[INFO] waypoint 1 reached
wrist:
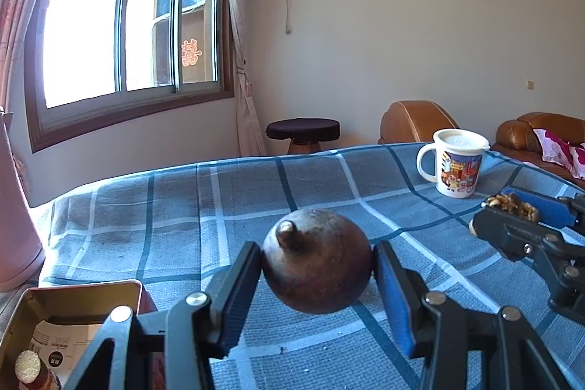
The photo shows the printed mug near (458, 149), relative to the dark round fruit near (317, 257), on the right.
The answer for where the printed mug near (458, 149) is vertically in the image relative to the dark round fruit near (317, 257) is up.
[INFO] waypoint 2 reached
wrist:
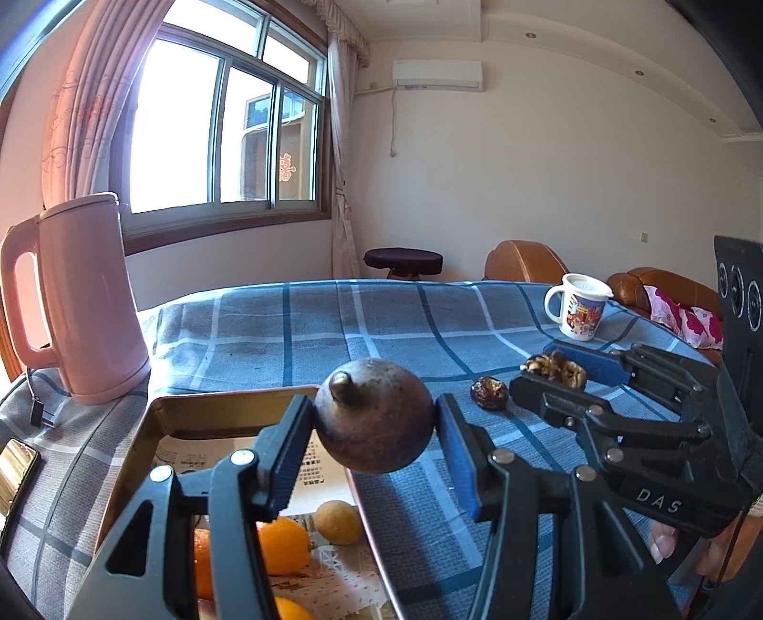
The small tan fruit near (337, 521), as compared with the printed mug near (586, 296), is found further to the left in the image.
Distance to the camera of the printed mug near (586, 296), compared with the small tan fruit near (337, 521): farther.
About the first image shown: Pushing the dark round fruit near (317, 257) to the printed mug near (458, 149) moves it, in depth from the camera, farther
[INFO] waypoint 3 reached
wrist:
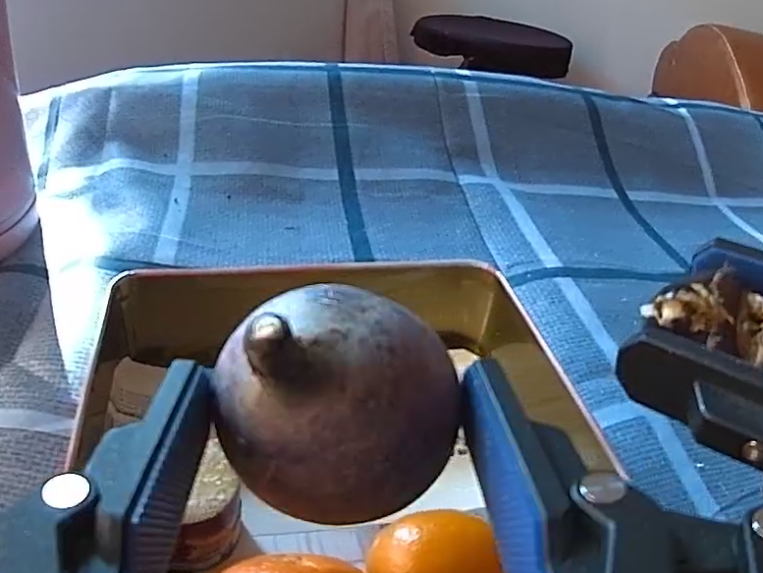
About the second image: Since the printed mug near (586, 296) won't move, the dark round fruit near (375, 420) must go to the right in the image to meet it.
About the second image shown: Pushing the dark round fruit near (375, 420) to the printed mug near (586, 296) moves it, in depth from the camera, farther
